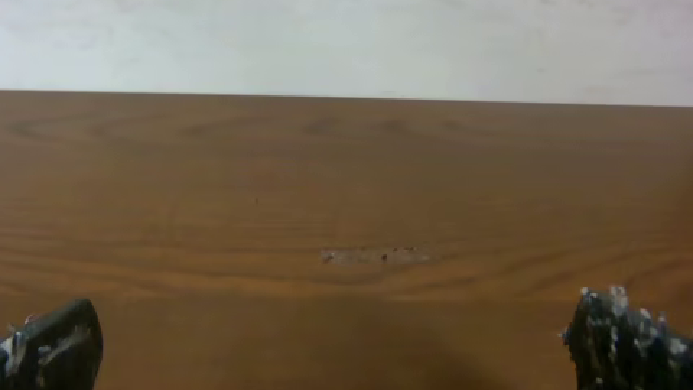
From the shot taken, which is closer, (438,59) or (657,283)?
(657,283)

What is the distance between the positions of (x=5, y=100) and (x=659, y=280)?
70.6cm

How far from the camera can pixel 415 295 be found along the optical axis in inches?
13.05

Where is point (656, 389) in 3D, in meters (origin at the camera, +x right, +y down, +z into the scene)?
(0.048, 0.030, 0.075)

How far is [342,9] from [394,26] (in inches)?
2.62

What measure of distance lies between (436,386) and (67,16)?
56.4 cm

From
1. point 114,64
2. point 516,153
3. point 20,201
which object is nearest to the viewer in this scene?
point 20,201

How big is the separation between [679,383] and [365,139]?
455 mm

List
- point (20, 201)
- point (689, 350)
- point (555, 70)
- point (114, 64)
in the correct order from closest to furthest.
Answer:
point (689, 350) < point (20, 201) < point (114, 64) < point (555, 70)

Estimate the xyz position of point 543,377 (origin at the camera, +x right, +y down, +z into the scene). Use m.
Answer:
(0.115, 0.107, 0.284)

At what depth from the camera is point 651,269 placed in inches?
14.45

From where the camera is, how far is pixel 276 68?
0.582 meters

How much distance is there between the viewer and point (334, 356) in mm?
287

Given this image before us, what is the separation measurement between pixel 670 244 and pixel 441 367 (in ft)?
0.798

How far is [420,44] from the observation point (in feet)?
1.889

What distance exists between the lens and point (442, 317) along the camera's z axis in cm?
31.7

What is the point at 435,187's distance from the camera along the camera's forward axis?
1.465 feet

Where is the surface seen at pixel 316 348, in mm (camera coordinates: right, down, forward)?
(-19, 94, 291)

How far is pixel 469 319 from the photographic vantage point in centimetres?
31.6

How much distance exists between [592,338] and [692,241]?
1.271 ft

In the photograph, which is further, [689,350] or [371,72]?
[371,72]

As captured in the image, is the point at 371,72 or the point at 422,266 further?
the point at 371,72

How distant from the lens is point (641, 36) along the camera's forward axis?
58.7 centimetres
